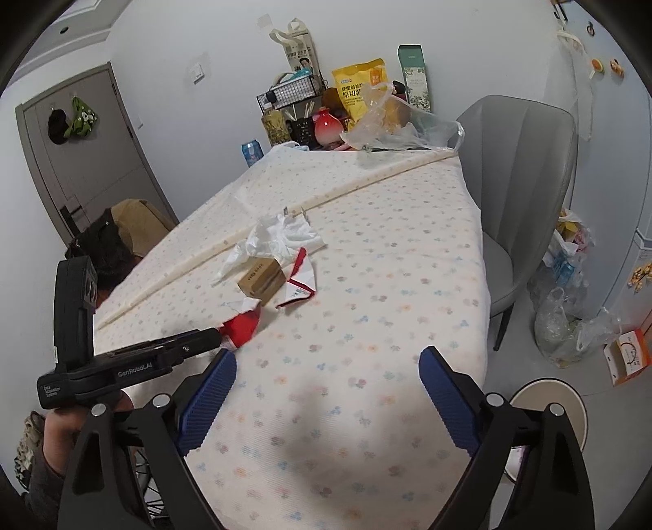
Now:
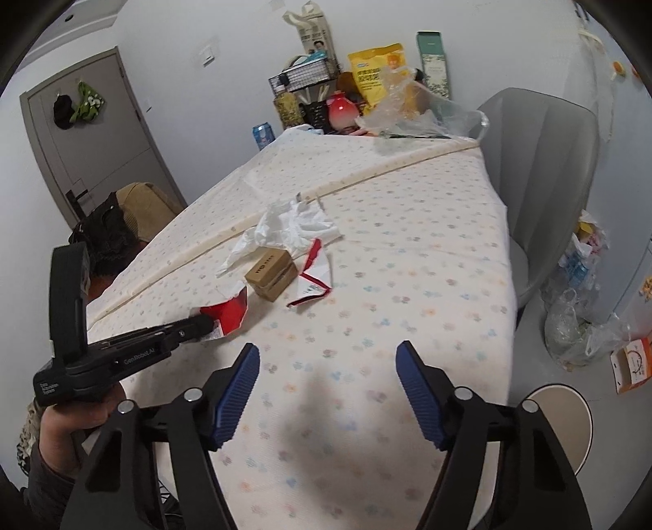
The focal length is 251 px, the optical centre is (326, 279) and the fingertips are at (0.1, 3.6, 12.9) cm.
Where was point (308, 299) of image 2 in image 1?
[295, 301]
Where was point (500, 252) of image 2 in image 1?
[473, 252]
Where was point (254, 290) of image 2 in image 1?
[246, 295]
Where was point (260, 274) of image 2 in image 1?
[251, 281]
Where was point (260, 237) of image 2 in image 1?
[250, 248]
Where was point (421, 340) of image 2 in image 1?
[398, 332]
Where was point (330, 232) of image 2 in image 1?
[314, 242]
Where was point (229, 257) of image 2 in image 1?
[223, 268]
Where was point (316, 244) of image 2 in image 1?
[301, 253]
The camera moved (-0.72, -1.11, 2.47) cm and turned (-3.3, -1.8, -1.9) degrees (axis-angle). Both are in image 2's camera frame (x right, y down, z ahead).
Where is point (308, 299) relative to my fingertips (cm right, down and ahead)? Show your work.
Match in image 1: (295, 301)
Lens distortion: small
With the camera's turn undone = (295, 301) rotated by (3.3, 1.8, 1.9) degrees = (303, 286)
Parallax in y = 286 - 299 = -13 px
Pixels from centre = 286 - 279 = 7 px
Depth = (focal length * move down - pixels from centre * move ahead) / parallax = (251 * (-1.11) - 7 * 2.47) / (-13) = (-278.61 - 17.29) / (-13) = -295.9 / (-13) = 22.8 cm
Right of the camera = (x - centre x) * depth / focal length = (308 - 326) * 22.8 / 251 = -1.6 cm
Down from the camera = (y - centre y) * depth / focal length = (299 - 279) * 22.8 / 251 = 1.8 cm
From the fingertips = (right, down, depth) - fingertips = (-1.6, 1.8, 22.8) - (0.1, 3.6, 12.9) = (-1.7, -1.8, 9.9) cm
Would the fingertips close on that exact spot? no
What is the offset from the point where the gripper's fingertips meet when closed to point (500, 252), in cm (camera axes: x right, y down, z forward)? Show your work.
Match in image 1: (473, 252)
Lens distortion: too large to triangulate
Estimated depth ~ 21.4 cm
Right of the camera ~ 18.2 cm
Down from the camera ~ -2.8 cm
From the fingertips = (right, down, depth) - fingertips = (18.2, -2.8, 21.4) - (0.1, 3.6, 12.9) = (18.1, -6.4, 8.5) cm
Would the fingertips close on that exact spot? no
